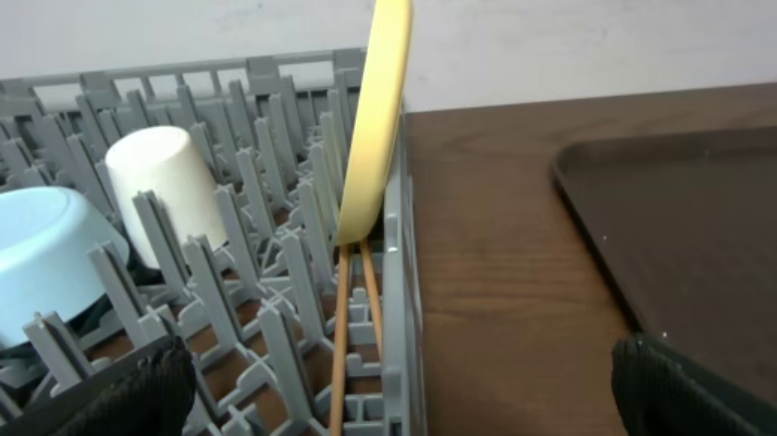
Q1. In the direction the fingers point, how far is the pale yellow plate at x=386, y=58 ahead of the jaws (cm)? Leave out the unit.
A1. 18.4

Q2. In the direction the fingers point, how far is the light blue bowl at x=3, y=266 ahead of the jaws (cm)? Leave out the unit.
A2. 13.9

Q3. In the direction the fingers point, how far is the white cup ahead of the jaws (cm)? Leave out the unit.
A3. 22.5

Q4. Right or left: which way to slide the gripper toward the white cup?
A4. left

Q5. Work out how far left or right the pale yellow plate is from the claw. In cm, please.
A5. 0.5 left

Q6. In image terms, is the light blue bowl left of the end effector? Answer yes or no.
A6. yes

